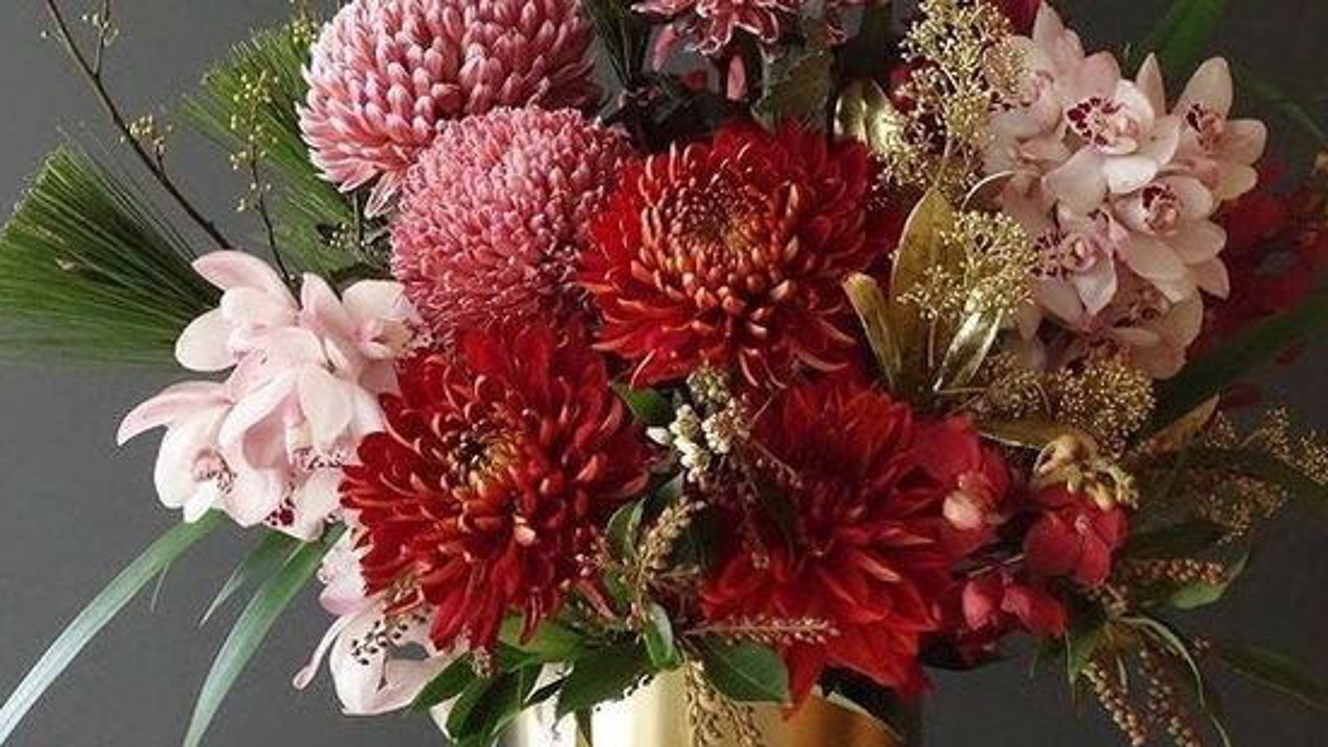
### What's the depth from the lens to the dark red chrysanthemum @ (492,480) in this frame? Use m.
1.21 meters

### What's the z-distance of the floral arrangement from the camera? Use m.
1.22 meters

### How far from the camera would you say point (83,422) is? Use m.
1.78 meters

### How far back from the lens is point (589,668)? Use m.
1.29 meters

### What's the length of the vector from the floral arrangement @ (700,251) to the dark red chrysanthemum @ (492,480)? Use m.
0.11 meters

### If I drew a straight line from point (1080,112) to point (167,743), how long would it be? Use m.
0.73 meters

